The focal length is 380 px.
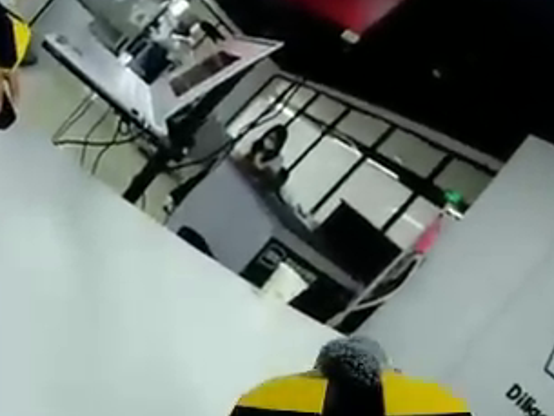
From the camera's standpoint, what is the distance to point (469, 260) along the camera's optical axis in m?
2.523

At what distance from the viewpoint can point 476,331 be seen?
2285 millimetres

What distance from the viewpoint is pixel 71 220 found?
432 millimetres

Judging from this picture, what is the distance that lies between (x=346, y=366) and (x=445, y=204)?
401.4 centimetres

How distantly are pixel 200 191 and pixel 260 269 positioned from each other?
89.2cm

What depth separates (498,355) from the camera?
7.123 ft

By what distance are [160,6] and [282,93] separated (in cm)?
265.5

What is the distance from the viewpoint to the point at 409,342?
250.8cm

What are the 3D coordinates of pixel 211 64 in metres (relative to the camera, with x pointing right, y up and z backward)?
(-0.138, 0.282, -0.725)

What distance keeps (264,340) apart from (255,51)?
0.492 metres

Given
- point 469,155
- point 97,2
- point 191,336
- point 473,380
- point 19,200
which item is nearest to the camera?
point 19,200

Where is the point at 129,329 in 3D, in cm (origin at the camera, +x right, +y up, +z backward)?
(-15.3, -12.2, -35.9)

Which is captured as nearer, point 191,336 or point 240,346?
point 191,336

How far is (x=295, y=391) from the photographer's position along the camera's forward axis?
9.4cm

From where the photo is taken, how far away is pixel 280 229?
7.506ft

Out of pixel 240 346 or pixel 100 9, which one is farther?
pixel 100 9

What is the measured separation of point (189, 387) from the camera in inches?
13.82

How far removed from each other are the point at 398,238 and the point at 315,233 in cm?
128.4

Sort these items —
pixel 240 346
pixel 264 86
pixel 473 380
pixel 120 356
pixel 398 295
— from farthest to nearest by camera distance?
pixel 264 86 → pixel 398 295 → pixel 473 380 → pixel 240 346 → pixel 120 356

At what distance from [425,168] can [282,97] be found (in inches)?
121.99

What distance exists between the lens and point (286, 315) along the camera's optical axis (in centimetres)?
81.0

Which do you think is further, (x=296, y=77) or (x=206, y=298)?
(x=296, y=77)

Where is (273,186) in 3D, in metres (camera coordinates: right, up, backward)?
(-0.031, 0.181, -3.229)
